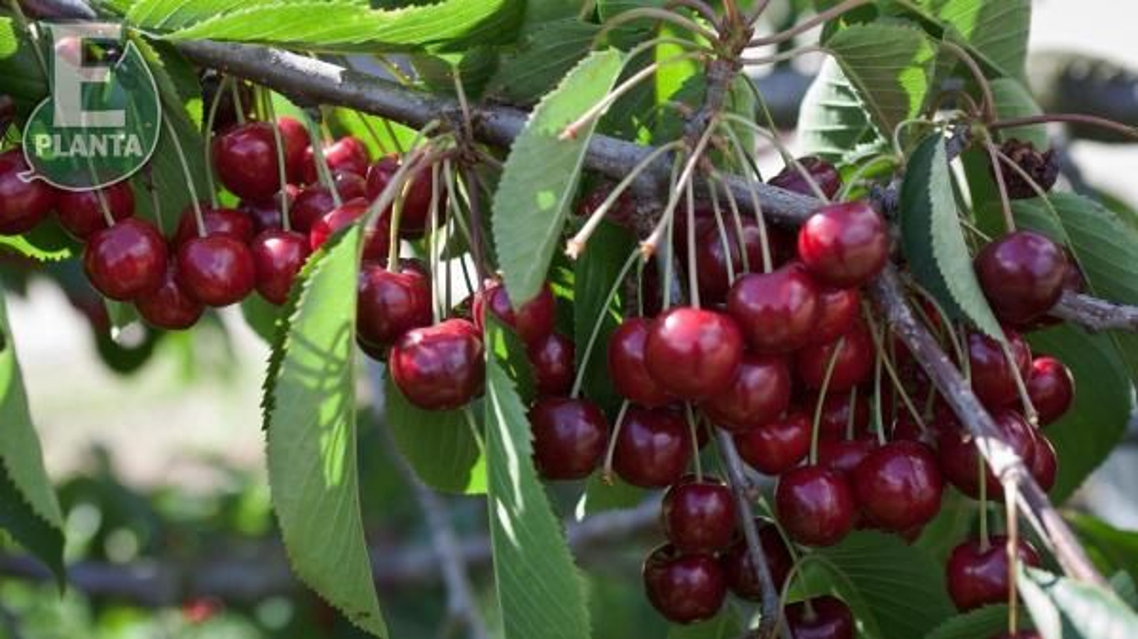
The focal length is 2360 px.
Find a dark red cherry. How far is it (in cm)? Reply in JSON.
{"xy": [844, 243], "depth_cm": 57.5}
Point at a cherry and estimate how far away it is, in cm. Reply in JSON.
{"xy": [983, 571], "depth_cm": 59.7}
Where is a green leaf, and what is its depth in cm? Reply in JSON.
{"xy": [547, 175], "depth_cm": 57.3}
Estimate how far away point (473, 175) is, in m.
0.65
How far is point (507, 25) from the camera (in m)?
0.66
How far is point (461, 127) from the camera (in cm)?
64.8
